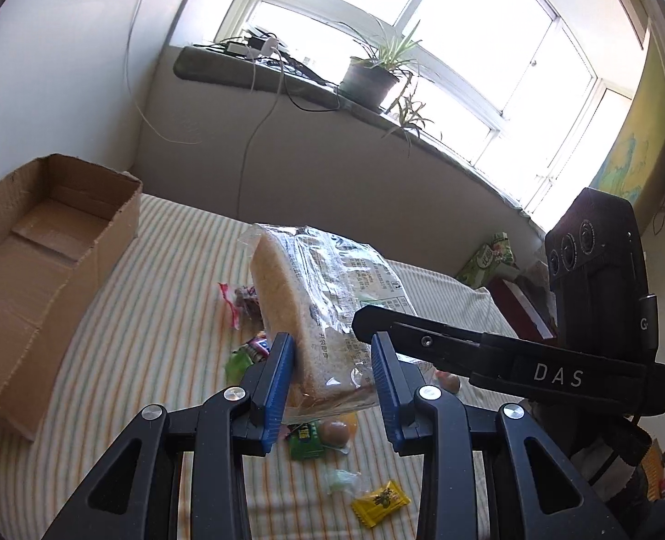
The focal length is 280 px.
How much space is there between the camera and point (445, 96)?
1.289 metres

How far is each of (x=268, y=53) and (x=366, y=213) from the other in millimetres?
513

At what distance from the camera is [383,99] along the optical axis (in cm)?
63.2

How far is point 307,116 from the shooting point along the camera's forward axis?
0.584m

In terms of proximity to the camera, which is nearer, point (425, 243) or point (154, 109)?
point (154, 109)

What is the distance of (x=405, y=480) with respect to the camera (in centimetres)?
18.9

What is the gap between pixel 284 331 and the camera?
0.125m

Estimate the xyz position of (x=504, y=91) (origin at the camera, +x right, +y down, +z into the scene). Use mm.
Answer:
(1096, -1136, 1282)

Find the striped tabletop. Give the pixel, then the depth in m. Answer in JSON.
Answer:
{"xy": [156, 321], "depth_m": 0.206}

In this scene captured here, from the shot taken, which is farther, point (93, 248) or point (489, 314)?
point (489, 314)

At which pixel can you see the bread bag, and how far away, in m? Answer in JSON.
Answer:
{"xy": [312, 312], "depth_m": 0.127}

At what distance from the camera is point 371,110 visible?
0.636 metres

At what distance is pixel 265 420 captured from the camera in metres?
0.072

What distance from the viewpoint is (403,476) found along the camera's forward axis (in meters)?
0.192

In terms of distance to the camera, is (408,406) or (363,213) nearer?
(408,406)

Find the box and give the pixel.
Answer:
[51,247]

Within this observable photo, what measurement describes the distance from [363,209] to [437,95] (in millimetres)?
1071

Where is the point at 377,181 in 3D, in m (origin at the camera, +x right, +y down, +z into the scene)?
(0.121, -0.240, 0.732)

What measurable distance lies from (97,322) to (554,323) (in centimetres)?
151.5

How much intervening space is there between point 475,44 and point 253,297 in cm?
179.7
